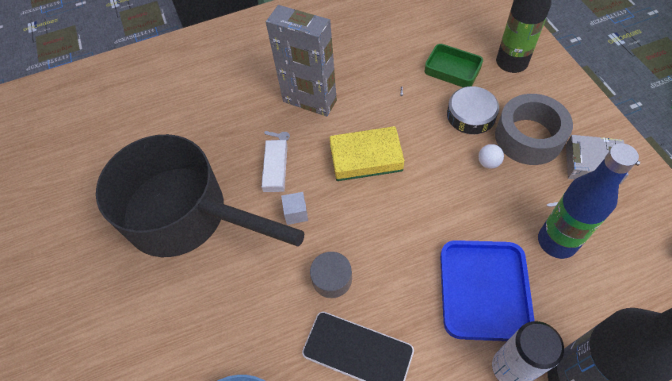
Operator: does the camera sit more than 50 centimetres from the can at (x=472, y=110)
Answer yes or no.
Robot: yes
Operator: does the camera sit more than 200 centimetres from the surface at (x=539, y=148)
Answer yes or no.
Robot: no
Operator: does the camera sit more than 30 centimetres from the tray at (x=484, y=290)
Answer yes or no.
Robot: yes
Operator: does the camera sit more than 70 centimetres from the sponge at (x=366, y=153)
Answer yes or no.
Robot: yes
